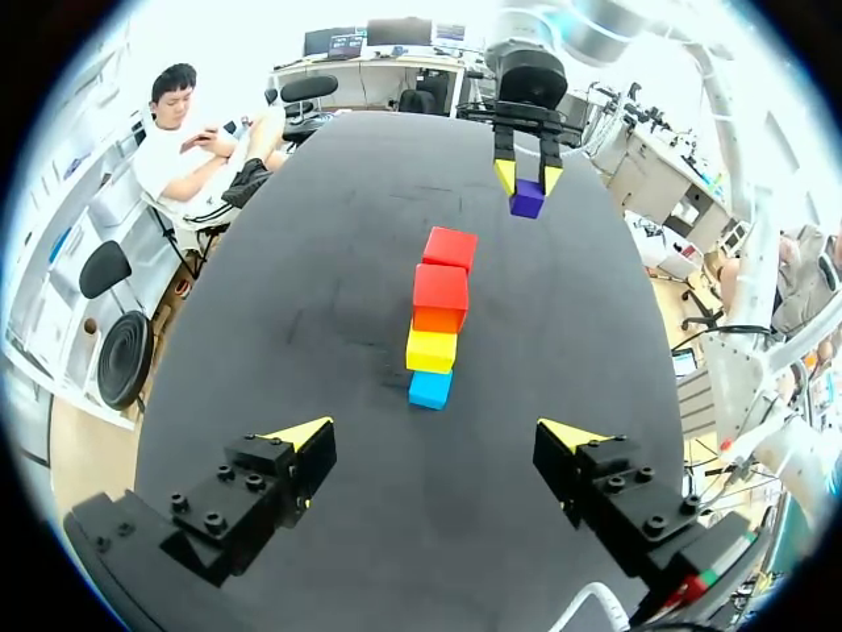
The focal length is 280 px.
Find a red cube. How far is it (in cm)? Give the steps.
Location: (451, 246)
Edge pixels: (427, 243), (473, 254)
Size in pixels = √((473 - 427)² + (254 - 243)²) = 47 px
Actual size ≈ 3.1 cm
Distance from the camera = focal length × actual size / size in pixels = 280 × 3.1 / 47 = 18.5 cm
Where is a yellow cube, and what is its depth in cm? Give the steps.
Location: (430, 349)
Edge pixels: (406, 345), (454, 355)
Size in pixels = √((454 - 406)² + (355 - 345)²) = 49 px
Actual size ≈ 3.0 cm
Distance from the camera = focal length × actual size / size in pixels = 280 × 3.0 / 49 = 17.1 cm
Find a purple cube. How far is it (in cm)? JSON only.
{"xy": [528, 200], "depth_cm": 25.7}
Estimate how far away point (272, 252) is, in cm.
30.9
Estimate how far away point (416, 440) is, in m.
0.226
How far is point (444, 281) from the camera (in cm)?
16.4
